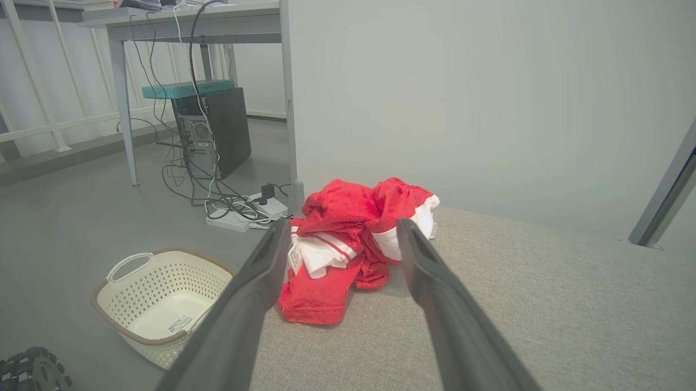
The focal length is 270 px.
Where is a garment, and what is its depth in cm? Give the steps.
Location: (344, 235)
Endpoints: (305, 202), (386, 282)
Apparent size = √((386 - 305)² + (282 - 202)²) = 114 px
True size ≈ 14.0 cm
Depth = focal length × true size / apparent size = 270 × 14.0 / 114 = 33.2 cm
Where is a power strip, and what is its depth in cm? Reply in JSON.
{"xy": [274, 208], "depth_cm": 125.0}
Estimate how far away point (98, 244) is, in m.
1.104
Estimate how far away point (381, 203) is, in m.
0.309
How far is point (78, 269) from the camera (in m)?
0.973
